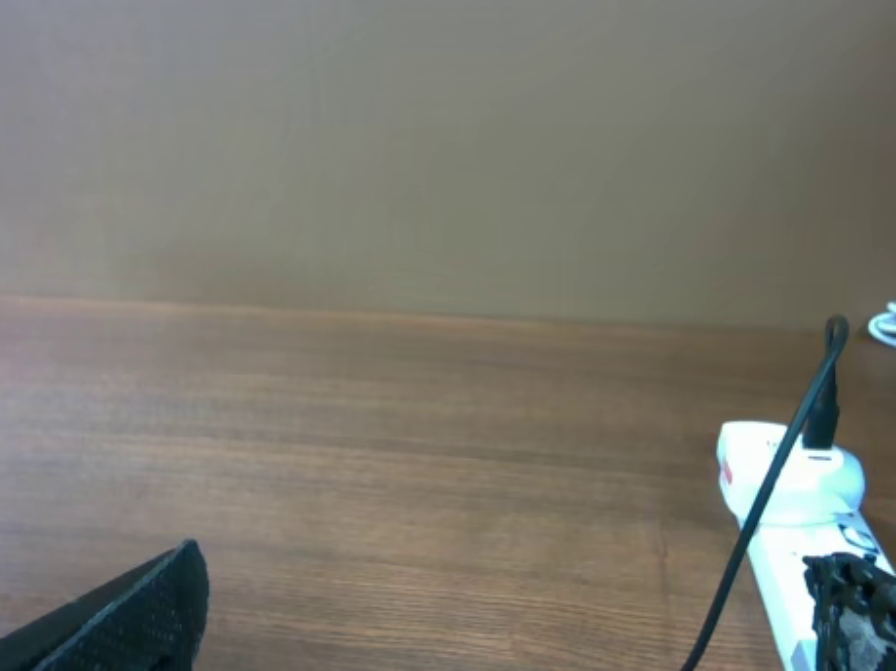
The socket located at (814,537) lies roughly 28.2 centimeters from the fingertips.
